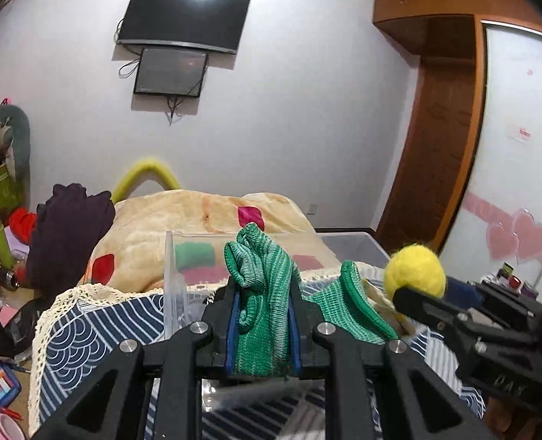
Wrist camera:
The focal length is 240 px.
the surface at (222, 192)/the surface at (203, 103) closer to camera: the surface at (203, 103)
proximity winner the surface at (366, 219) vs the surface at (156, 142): the surface at (156, 142)
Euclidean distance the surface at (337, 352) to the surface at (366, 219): 2.5 metres
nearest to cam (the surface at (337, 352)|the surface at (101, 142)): the surface at (337, 352)
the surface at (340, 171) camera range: 1.9 metres
